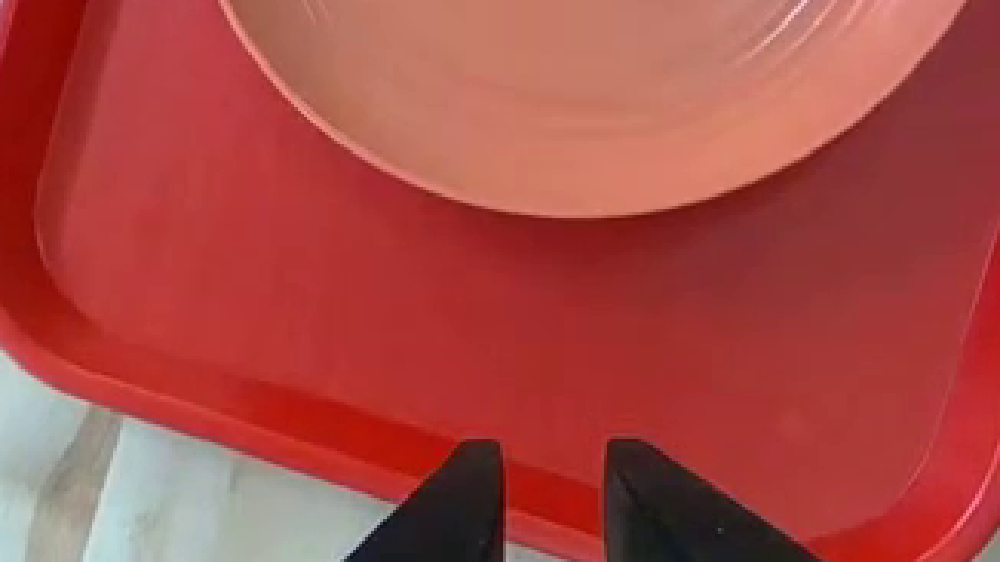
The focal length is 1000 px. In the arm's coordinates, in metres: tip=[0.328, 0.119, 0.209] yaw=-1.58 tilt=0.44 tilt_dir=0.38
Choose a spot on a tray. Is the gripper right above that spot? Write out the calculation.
Tray: pixel (805, 327)
Spot straight below the gripper: (622, 410)
Offset right in the picture ~ 0.057 m
Offset up in the picture ~ 0.027 m
Picture right, in the arm's axes = (cos(yaw), sin(yaw)) = (cos(-1.58), sin(-1.58)) = (-0.009, -1.000)
Picture up, in the arm's axes = (-sin(yaw), cos(yaw)) = (1.000, -0.009)
Move = offset right * picture right + offset up * picture up = 0.057 * (-0.009, -1.000) + 0.027 * (1.000, -0.009) = (0.026, -0.057) m
Goal = tip + move = (0.328, 0.119) + (0.026, -0.057) = (0.354, 0.062) m
Distance to move = sqrt(0.026**2 + (-0.057)**2) = 0.063 m
Lined up (within 0.02 m)? 0.063 >= 0.02, so no
